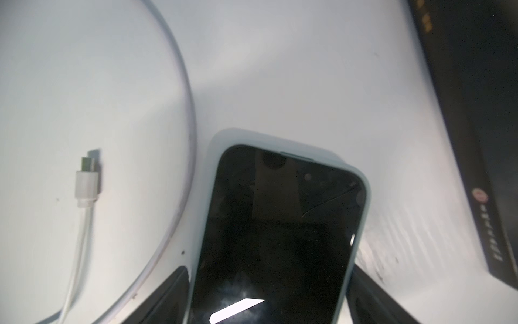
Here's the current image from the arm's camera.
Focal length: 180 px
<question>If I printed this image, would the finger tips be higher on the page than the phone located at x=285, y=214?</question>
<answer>No</answer>
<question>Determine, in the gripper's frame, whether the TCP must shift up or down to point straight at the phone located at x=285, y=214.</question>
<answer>Up</answer>
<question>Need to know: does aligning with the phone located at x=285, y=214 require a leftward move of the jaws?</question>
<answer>No</answer>
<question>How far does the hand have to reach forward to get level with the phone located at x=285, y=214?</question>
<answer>0.007 m</answer>
